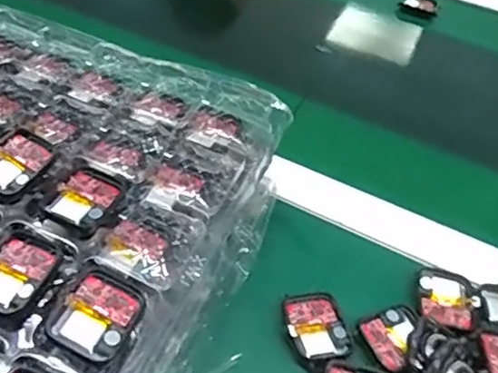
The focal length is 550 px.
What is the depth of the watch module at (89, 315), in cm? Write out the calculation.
Endpoints: (113, 276), (69, 351)
Actual size ~ 4.2 cm
Apparent size = sqrt((113 - 69)**2 + (351 - 276)**2) = 87 px
Depth = focal length * actual size / apparent size = 550 * 4.2 / 87 = 26.6 cm
